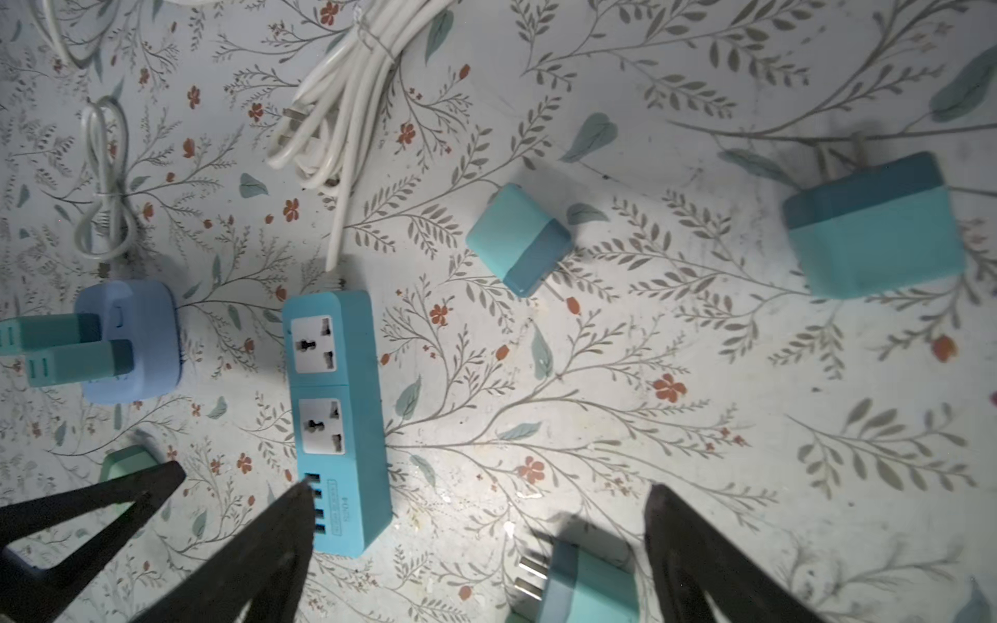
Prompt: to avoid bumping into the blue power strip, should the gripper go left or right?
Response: right

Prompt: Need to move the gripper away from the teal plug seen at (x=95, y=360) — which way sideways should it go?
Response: right

